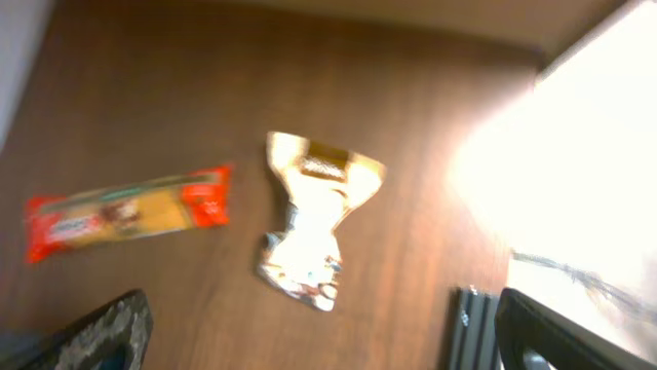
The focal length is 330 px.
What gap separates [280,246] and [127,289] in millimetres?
250

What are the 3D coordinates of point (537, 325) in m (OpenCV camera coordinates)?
(0.046, 0.031, 0.071)

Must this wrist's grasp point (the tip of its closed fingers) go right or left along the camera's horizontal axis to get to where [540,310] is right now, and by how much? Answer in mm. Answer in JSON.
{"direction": "right", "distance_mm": 49}

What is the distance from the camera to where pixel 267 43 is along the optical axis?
1.697 feet

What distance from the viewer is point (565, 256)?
43.0 centimetres

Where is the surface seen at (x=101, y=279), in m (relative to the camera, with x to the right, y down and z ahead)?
(-0.332, 0.141, 0.489)

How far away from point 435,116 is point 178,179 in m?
0.374

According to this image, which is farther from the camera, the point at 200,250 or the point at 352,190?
the point at 200,250

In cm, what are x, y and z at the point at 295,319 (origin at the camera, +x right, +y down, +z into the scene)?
(-4.1, 18.4, 45.3)

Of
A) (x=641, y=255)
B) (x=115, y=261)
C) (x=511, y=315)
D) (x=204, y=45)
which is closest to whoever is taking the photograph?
(x=511, y=315)

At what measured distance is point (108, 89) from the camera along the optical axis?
0.535 metres

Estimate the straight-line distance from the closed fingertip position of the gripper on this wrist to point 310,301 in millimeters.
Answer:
366

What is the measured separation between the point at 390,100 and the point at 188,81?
0.315 meters

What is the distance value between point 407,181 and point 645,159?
1.027 ft

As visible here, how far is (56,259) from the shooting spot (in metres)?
0.500

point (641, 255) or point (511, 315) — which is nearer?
point (511, 315)

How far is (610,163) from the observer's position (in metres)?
0.440

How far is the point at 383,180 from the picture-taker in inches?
18.43

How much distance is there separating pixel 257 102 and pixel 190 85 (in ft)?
0.373

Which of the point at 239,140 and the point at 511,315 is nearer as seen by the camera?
the point at 511,315

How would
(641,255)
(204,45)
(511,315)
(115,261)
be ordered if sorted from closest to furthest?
(511,315) < (641,255) < (115,261) < (204,45)

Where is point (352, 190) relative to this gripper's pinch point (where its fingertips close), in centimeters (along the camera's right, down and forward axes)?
(3.6, -2.6, 35.1)

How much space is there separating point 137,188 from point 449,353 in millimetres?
471

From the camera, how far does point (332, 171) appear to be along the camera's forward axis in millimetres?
444

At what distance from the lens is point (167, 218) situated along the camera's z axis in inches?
18.24

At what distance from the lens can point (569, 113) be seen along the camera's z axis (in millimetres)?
456

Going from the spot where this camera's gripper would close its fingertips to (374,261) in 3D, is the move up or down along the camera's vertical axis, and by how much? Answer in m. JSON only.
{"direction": "down", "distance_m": 0.071}
